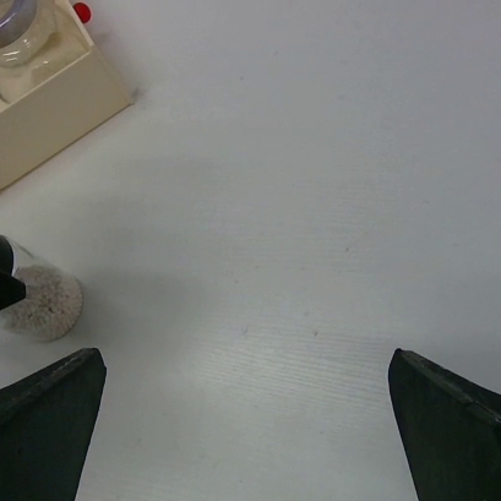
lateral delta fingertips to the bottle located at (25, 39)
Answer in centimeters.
Something like 19.1 cm left.
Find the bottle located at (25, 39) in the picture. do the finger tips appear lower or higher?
In the picture, the finger tips appear lower than the bottle located at (25, 39).
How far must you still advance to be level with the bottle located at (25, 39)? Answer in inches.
Around 13.8 in forward.
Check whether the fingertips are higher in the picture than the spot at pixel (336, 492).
Yes.
